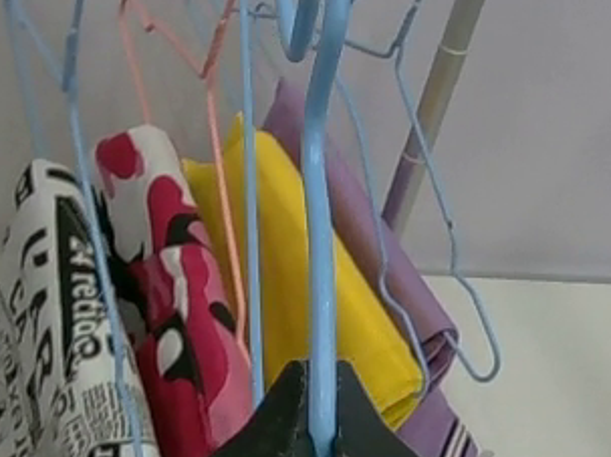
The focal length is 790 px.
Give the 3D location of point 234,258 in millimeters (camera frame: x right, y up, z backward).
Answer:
(-47, -21, -531)

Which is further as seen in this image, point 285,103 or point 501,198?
point 501,198

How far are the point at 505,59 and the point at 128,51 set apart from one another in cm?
36.6

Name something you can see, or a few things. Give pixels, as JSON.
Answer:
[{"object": "hanger", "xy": [313, 158]}]

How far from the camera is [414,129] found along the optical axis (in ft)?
2.021

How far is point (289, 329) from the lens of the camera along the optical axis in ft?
1.753

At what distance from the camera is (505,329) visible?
886mm

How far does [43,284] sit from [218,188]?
181mm

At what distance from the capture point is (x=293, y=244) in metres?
0.544

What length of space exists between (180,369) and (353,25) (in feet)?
1.338

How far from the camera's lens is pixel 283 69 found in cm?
73.9

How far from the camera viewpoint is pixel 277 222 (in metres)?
0.558

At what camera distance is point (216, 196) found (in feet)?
2.016

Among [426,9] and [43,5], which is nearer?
[43,5]

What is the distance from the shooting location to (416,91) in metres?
0.799

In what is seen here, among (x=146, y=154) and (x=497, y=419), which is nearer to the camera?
(x=146, y=154)

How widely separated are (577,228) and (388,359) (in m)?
0.555

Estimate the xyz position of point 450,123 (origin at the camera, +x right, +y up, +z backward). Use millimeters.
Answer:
(152, 109, -832)
